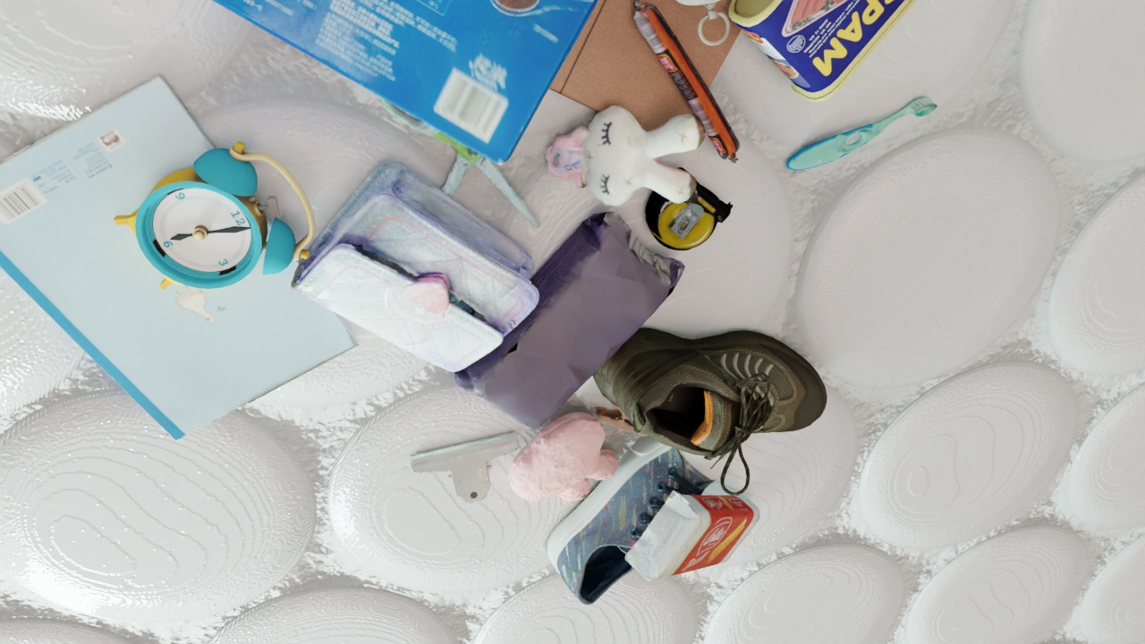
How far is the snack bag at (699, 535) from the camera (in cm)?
79.3
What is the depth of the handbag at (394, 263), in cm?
64.3
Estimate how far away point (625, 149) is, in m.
0.617
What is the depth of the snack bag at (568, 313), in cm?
70.1
